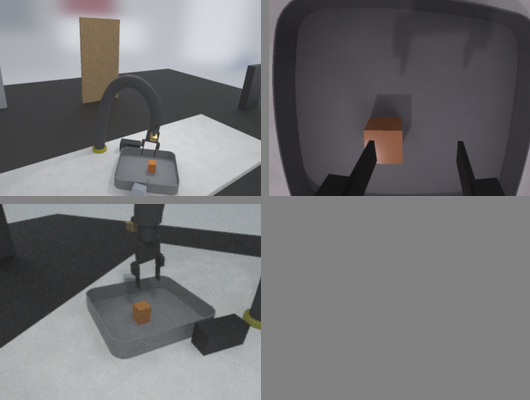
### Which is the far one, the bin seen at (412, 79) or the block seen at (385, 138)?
bin

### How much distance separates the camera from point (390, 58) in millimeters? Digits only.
234

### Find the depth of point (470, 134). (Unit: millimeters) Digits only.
252

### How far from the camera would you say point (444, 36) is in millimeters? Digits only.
230

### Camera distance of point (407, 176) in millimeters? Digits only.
261

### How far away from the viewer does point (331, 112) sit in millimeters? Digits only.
244

